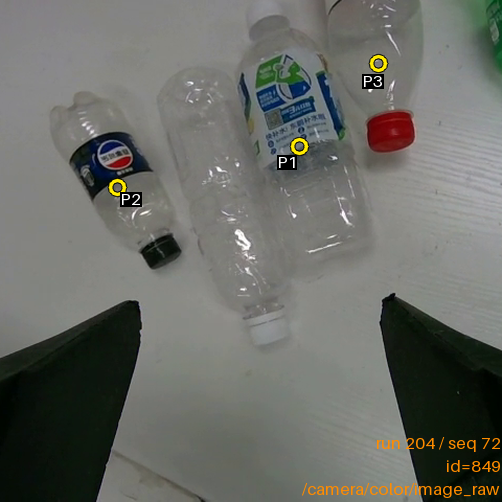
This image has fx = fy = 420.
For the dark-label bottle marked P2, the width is 5 centimeters.
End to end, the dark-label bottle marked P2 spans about 15 centimeters.
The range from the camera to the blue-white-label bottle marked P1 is 27 centimeters.
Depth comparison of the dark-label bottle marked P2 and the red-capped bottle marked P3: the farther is the dark-label bottle.
